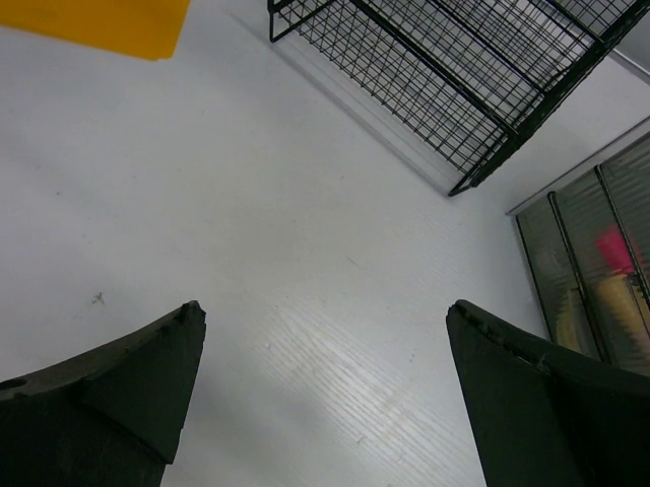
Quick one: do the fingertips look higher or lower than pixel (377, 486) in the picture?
higher
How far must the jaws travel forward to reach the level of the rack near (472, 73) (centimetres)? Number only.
34.0
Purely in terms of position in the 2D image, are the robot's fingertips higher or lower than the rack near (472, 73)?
lower
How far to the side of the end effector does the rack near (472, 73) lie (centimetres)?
right: 16.5
